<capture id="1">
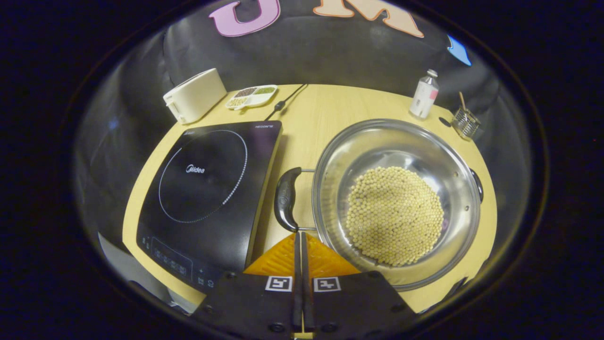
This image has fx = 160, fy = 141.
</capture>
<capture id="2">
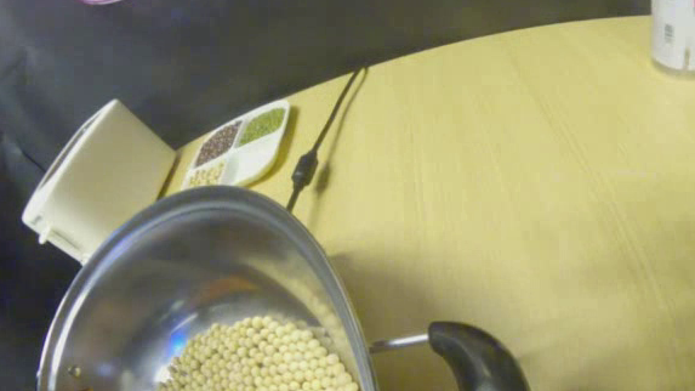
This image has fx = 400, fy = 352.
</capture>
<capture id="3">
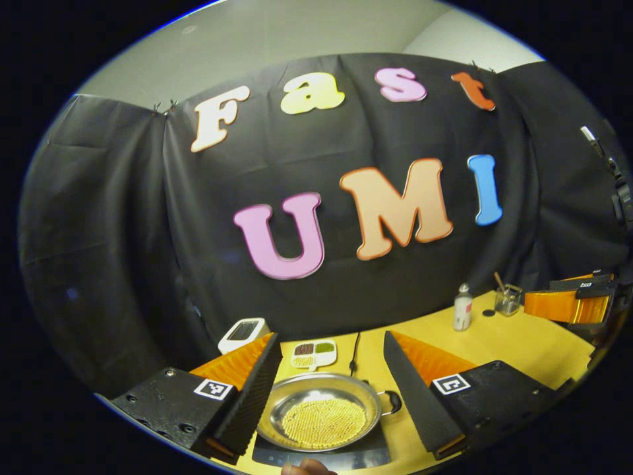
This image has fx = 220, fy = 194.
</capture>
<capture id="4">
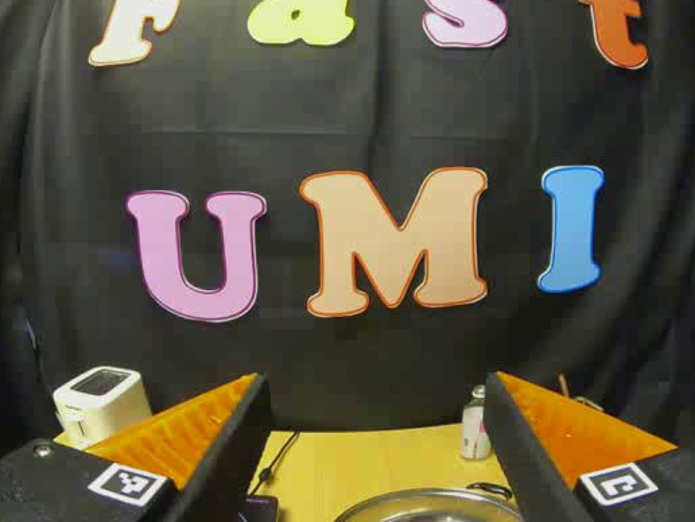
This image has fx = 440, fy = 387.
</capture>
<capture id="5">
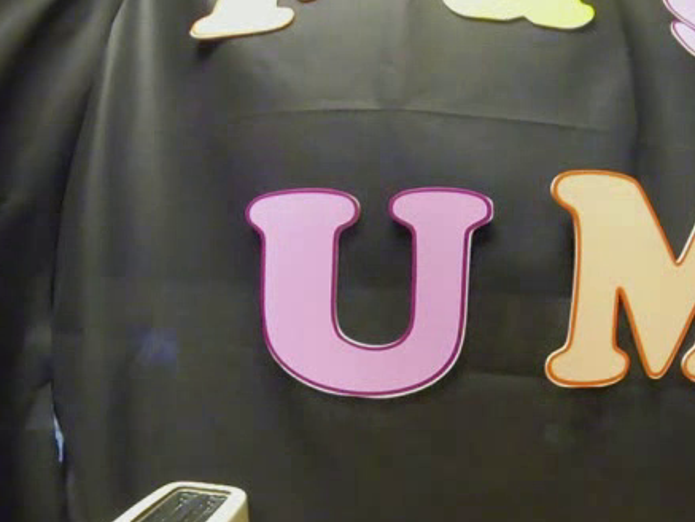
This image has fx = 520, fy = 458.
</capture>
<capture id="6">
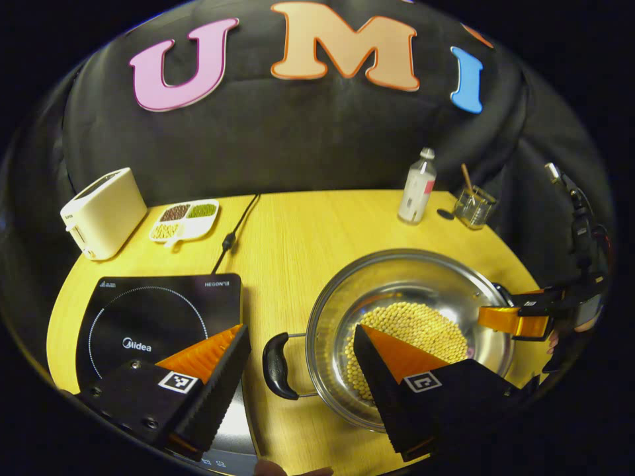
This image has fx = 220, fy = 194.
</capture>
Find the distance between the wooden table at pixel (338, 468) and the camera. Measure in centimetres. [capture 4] 73.8 cm.
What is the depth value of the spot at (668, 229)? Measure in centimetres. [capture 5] Depth: 57.6 cm.
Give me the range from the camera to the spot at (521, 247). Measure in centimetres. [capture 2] Roughly 24.8 cm.
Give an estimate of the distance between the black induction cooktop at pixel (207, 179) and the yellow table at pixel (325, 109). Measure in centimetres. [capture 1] I get 33.6 cm.
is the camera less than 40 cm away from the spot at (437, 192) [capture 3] No.
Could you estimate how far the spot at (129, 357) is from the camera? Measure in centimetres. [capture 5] Close to 68.7 cm.
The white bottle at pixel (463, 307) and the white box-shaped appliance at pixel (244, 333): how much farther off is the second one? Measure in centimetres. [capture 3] Looks like 9.9 cm.
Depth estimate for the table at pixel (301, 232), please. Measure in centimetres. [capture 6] Looks like 40.7 cm.
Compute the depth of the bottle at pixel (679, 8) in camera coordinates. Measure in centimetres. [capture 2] 22.4 cm, roughly.
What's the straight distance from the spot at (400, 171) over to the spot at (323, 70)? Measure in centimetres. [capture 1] Best guess: 44.7 cm.
